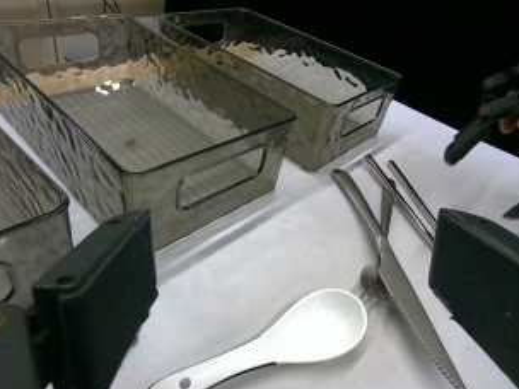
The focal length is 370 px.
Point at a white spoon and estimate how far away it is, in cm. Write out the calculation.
Pixel: (318, 330)
Endpoints: (161, 378), (364, 311)
Span in the image = √((364 − 161)² + (378 − 311)²) = 214 px
True span ≈ 12.4 cm
Depth = focal length × true span / span in the image = 370 × 12.4 / 214 = 21.4 cm
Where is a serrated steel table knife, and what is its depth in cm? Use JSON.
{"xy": [403, 301], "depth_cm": 25.3}
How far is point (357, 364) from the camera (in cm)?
22.8
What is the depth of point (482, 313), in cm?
8.2
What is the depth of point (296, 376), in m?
0.21
